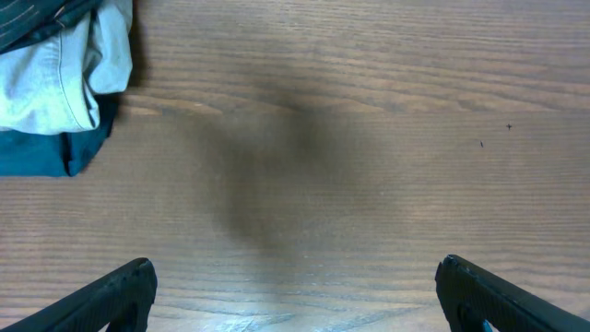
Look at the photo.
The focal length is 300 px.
To aim directly at the cloth at 72,67, the end effector must shift, in its own camera frame, up.
The forward distance from the fingertips along the gripper's axis to the cloth at 72,67 is 16.6 cm.
The TCP must translate sideways to align with the cloth at 72,67, by 17.3 cm to the left.
